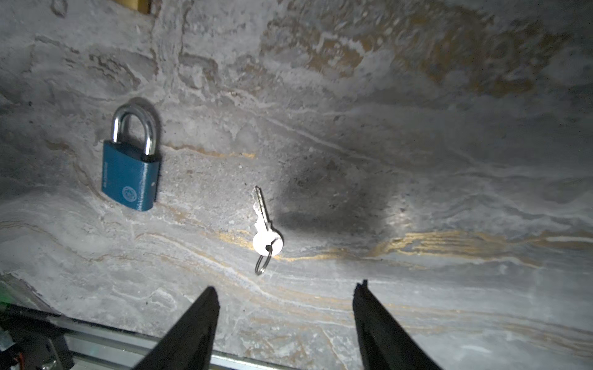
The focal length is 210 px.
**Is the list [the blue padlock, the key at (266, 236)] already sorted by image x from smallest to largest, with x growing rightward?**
yes

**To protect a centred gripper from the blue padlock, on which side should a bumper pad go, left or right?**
left

